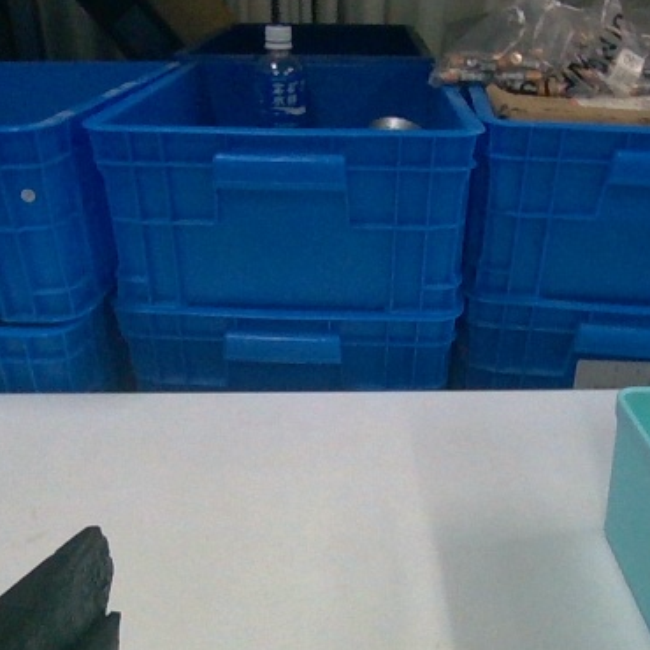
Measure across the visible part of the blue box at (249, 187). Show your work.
Physical size ≈ 29.0 cm
Edges: (108, 187), (466, 187)
Apparent size = 466 − 108 = 358 px
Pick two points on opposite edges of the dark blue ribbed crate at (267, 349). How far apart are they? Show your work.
Physical size ≈ 29.2 cm
Edges: (130, 348), (448, 351)
Apparent size = √((448 − 130)² + (351 − 348)²) = 318 px
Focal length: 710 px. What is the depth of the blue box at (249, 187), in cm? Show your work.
Distance = focal length × physical size / apparent size = 710 × 29.0 / 358 = 57.5 cm
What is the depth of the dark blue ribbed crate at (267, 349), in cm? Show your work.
Distance = focal length × physical size / apparent size = 710 × 29.2 / 318 = 65.2 cm
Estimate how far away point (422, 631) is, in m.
0.391
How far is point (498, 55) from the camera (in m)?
0.753
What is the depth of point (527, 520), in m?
0.470
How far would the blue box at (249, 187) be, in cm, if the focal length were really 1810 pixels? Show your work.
Distance = focal length × physical size / apparent size = 1810 × 29.0 / 358 = 146.6 cm
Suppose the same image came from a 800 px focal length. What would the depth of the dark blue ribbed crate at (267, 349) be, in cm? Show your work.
Distance = focal length × physical size / apparent size = 800 × 29.2 / 318 = 73.5 cm
